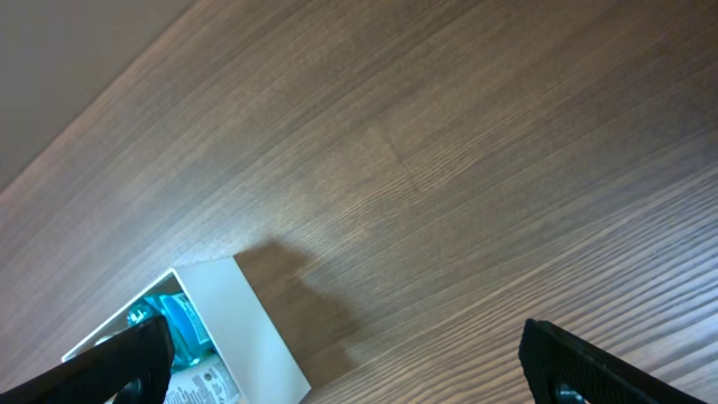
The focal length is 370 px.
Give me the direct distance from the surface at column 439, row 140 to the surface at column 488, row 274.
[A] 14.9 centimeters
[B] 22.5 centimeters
A

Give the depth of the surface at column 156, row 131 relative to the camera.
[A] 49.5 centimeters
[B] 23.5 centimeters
A

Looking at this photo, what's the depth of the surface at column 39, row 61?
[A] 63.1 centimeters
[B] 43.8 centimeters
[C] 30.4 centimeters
B

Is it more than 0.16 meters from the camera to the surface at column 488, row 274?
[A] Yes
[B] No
A

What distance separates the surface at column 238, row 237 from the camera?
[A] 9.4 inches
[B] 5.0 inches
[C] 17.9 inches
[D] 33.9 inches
C

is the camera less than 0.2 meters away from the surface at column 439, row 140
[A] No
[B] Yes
A

